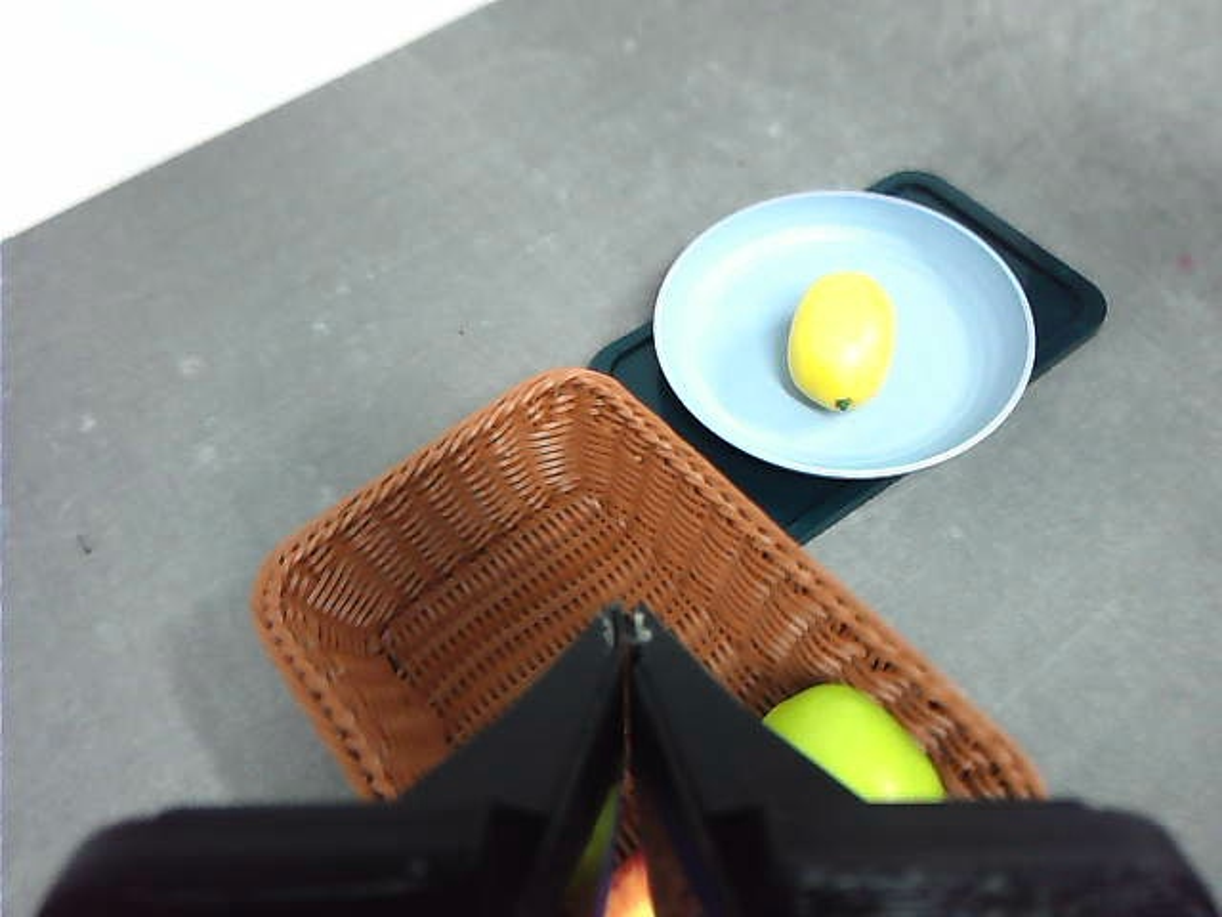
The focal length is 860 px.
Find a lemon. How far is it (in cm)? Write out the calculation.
Location: (842, 339)
Opposite edges: (842, 272), (842, 409)
Apparent size = 409 - 272 = 137 px
True size ≈ 7.4 cm
Depth = focal length × true size / apparent size = 860 × 7.4 / 137 = 46.5 cm
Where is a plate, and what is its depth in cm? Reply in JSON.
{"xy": [736, 306], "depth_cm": 51.7}
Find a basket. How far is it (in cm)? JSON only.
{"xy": [518, 553], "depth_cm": 44.0}
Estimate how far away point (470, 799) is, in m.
0.078
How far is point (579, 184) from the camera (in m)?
0.595
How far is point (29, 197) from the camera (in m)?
0.575
